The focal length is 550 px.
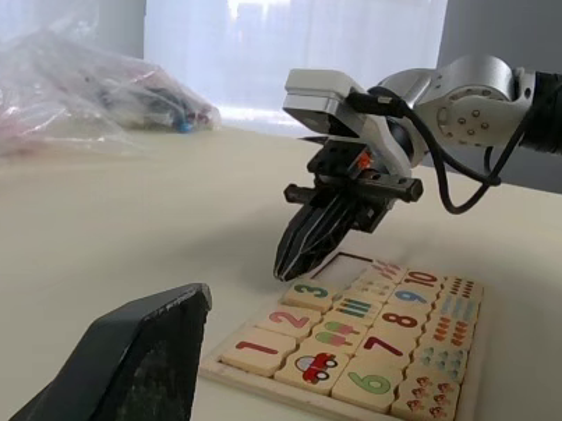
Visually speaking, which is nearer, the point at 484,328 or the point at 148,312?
the point at 148,312

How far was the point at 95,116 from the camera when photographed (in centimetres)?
73.6

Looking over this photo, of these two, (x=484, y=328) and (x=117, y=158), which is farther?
(x=117, y=158)

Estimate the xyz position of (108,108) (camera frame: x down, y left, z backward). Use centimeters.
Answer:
(-14.0, 23.5, -79.3)

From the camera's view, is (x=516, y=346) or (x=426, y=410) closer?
(x=426, y=410)

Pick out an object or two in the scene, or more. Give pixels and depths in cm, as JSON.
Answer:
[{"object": "board", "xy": [359, 363], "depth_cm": 26.8}]

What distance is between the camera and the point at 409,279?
0.38 metres

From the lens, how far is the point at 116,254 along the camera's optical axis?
0.38 meters

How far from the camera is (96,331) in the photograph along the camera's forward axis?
0.07 m

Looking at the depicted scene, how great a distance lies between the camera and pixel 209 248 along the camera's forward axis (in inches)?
16.03

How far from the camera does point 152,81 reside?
85.3 centimetres

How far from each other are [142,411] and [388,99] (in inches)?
11.43

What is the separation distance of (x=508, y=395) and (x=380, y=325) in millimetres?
80

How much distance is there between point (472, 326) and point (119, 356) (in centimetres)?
29.0

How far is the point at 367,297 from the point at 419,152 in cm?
11.9

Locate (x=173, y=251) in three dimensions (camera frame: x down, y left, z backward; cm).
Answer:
(2.9, 7.4, -39.4)

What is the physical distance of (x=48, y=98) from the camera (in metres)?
0.64

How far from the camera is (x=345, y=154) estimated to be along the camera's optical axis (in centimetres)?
36.6
